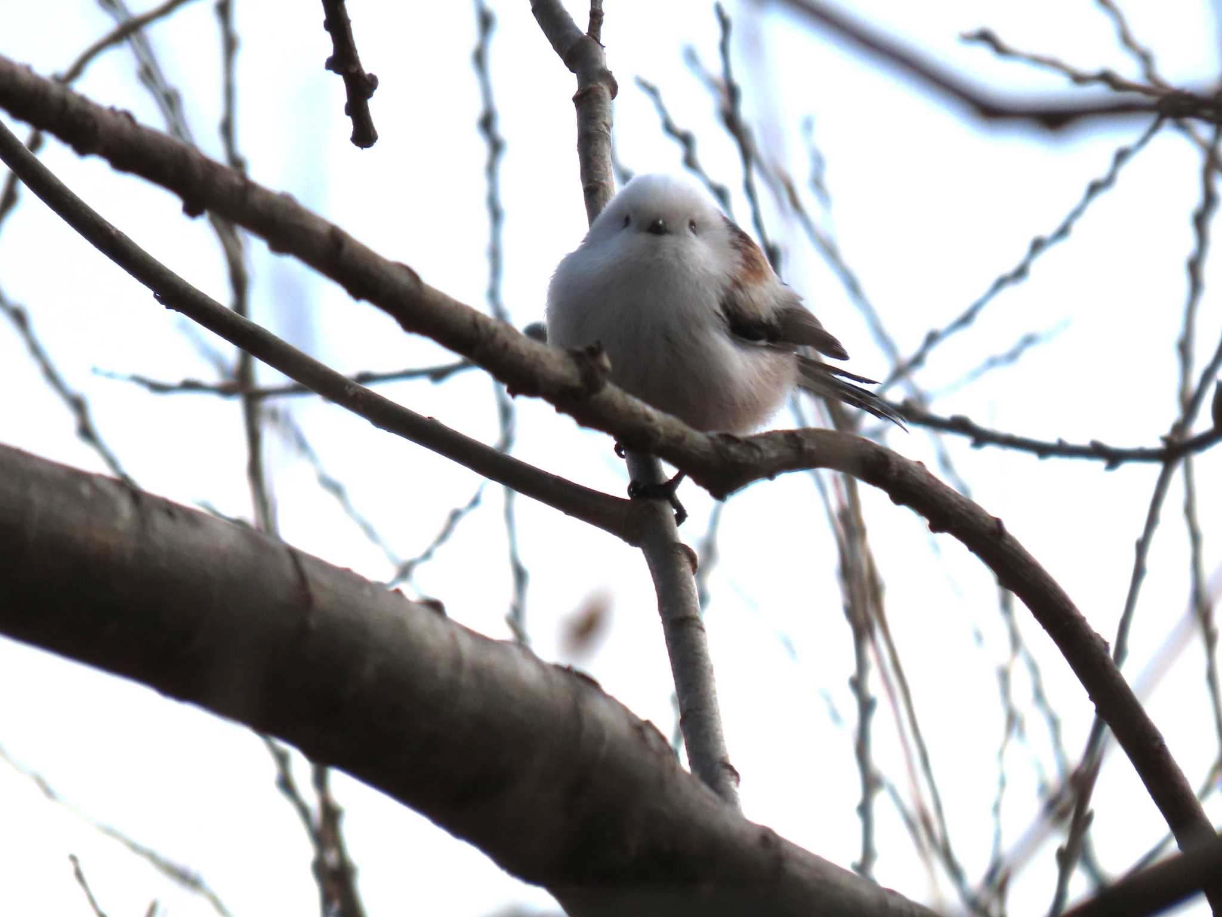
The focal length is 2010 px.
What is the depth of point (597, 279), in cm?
44.3
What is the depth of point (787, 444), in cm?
33.0
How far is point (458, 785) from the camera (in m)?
0.260
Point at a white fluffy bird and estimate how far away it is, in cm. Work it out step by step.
Pixel: (692, 312)
Opposite edges: (582, 241), (902, 424)
Size in the image = sqrt((902 - 582)^2 + (424 - 241)^2) = 369 px
Real size: about 8.3 cm
Depth = focal length * real size / size in the image = 2010 * 8.3 / 369 = 45.2 cm
